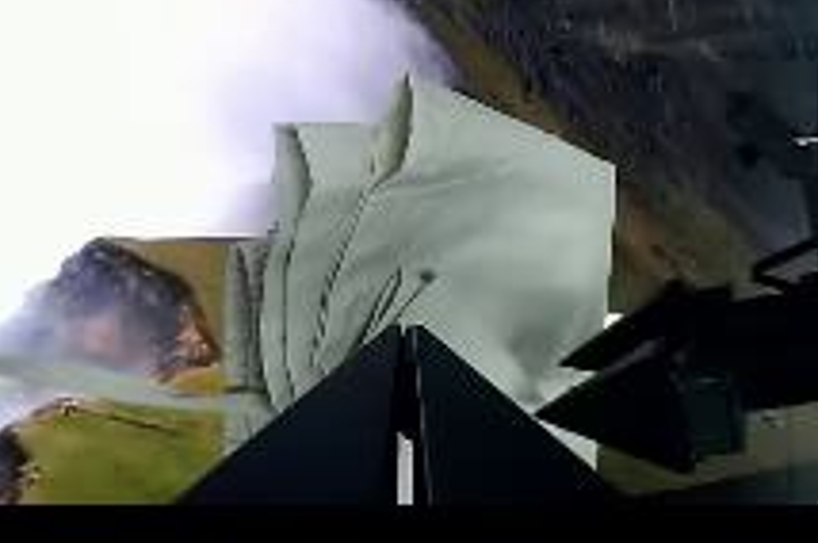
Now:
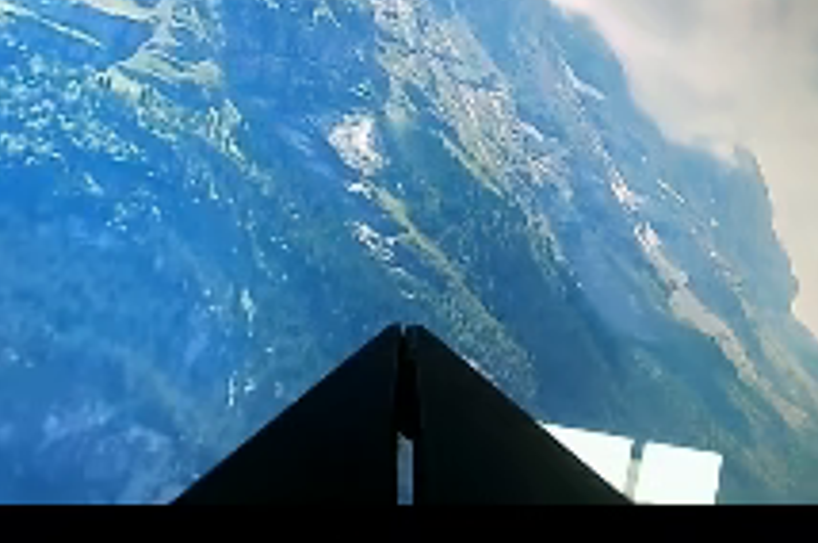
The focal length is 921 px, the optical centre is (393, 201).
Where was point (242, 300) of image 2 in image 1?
out of view
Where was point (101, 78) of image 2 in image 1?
out of view
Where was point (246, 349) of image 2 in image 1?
out of view
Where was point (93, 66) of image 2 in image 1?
out of view
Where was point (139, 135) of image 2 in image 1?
out of view
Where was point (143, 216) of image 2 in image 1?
out of view
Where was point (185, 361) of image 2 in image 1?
out of view
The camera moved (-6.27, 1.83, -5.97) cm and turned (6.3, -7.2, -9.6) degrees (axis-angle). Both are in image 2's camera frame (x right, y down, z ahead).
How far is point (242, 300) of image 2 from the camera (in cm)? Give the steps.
Same point in image 1: out of view, so can't triangulate
Depth: about 39.5 cm
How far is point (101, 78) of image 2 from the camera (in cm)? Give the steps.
Same point in image 1: out of view, so can't triangulate
Depth: about 37.1 cm
